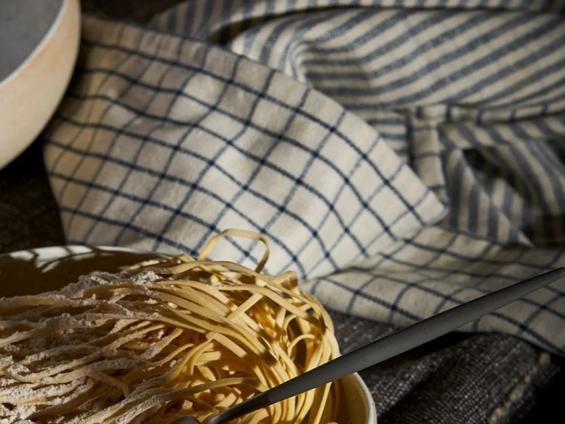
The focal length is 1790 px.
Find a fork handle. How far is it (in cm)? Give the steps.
Pixel: (386, 349)
Endpoints: (206, 422), (564, 268)
Span in the image = √((564 - 206)² + (422 - 268)²) = 390 px
True span ≈ 12.8 cm
Distance = focal length · true span / span in the image = 1790 · 12.8 / 390 = 58.7 cm
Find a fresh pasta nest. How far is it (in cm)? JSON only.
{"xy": [109, 388], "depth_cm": 65.3}
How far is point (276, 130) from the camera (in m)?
0.806
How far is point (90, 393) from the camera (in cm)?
65.2
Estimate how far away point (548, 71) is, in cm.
84.8
